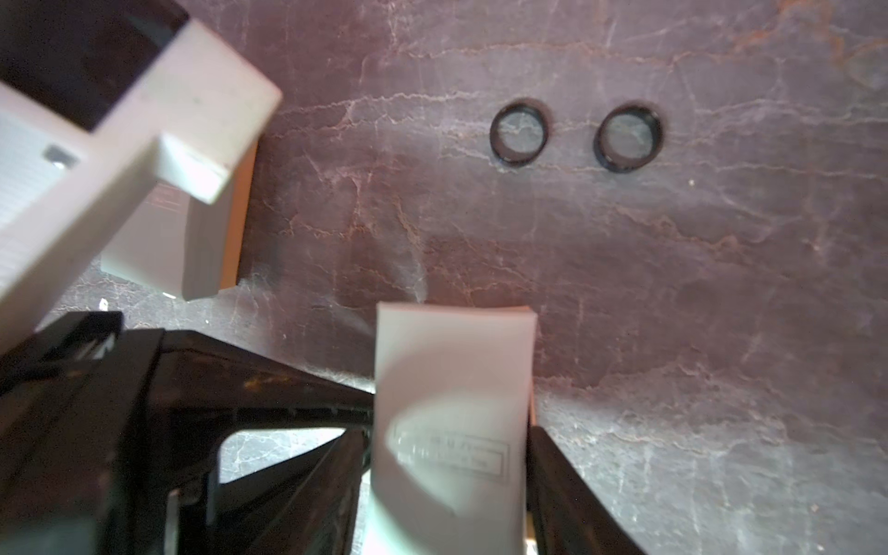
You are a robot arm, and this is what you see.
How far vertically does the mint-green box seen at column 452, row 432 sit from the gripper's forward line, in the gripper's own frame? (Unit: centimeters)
up: 0.8 cm
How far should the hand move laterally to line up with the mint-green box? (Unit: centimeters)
right: 0.4 cm
